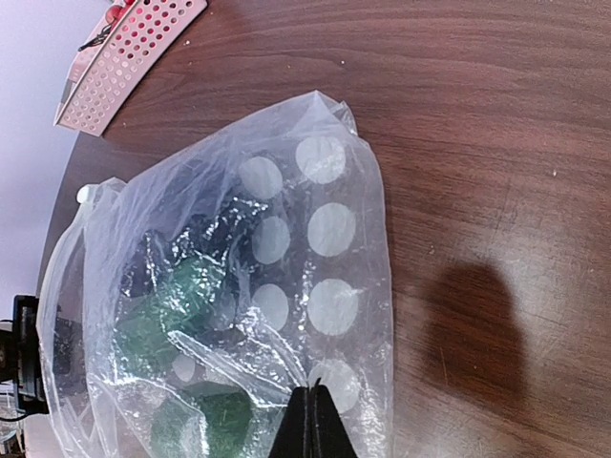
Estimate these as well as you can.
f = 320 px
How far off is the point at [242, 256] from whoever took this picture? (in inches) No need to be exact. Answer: 7 in
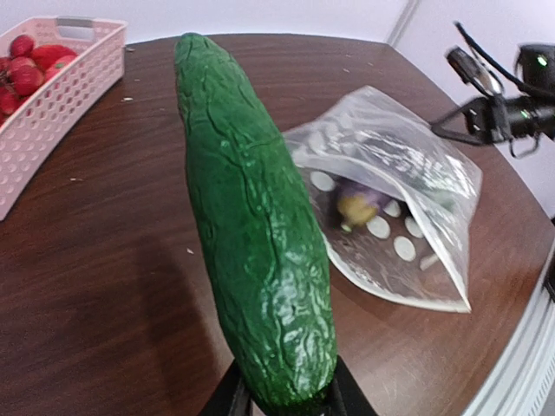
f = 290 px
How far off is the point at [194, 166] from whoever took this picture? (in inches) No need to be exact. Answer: 3 in
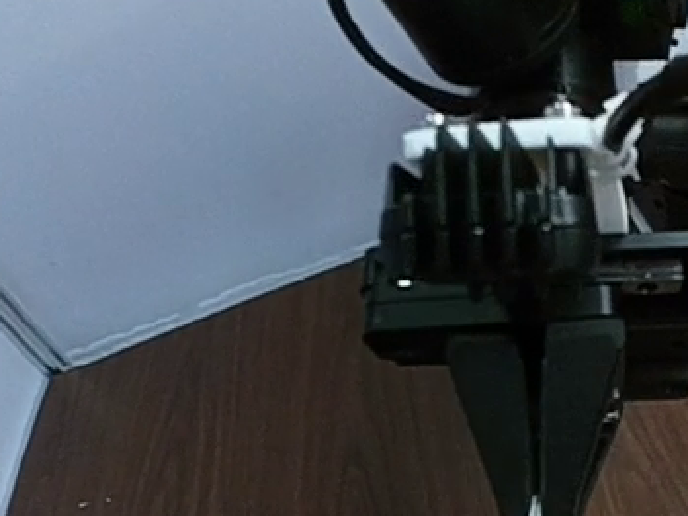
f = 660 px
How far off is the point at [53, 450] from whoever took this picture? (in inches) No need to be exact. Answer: 26 in
